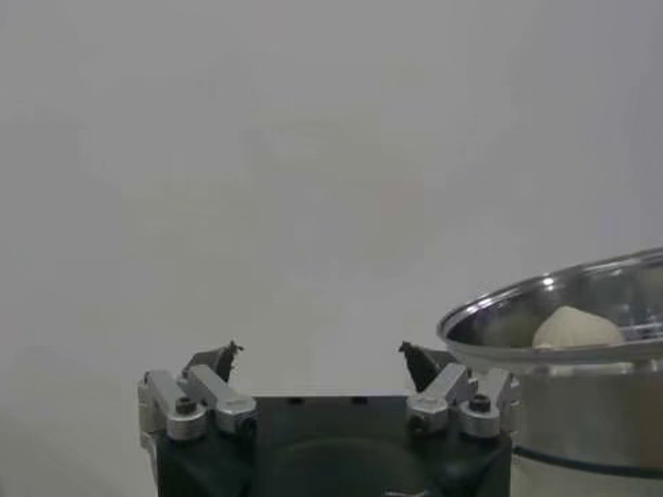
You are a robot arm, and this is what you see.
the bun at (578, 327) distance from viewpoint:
16.5 inches
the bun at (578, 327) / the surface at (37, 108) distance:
29.2 inches
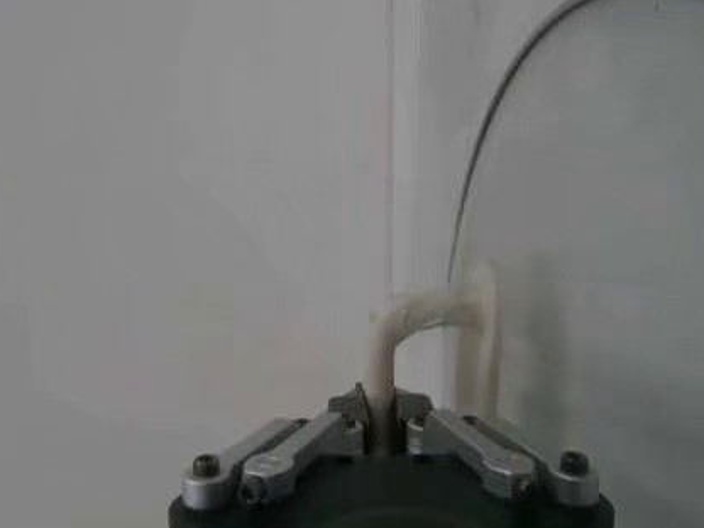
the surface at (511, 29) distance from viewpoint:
10.8 inches
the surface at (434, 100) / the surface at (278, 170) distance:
8.8 inches
